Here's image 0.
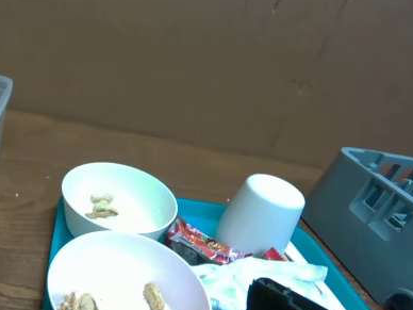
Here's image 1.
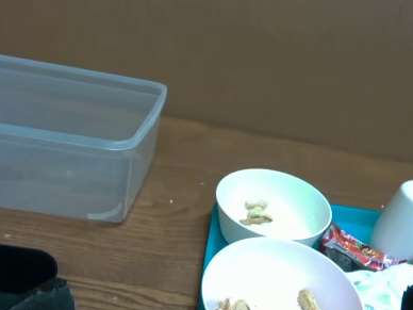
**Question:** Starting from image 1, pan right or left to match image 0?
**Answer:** Right

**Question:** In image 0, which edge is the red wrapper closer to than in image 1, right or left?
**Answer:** Left

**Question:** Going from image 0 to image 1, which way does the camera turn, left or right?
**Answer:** Left

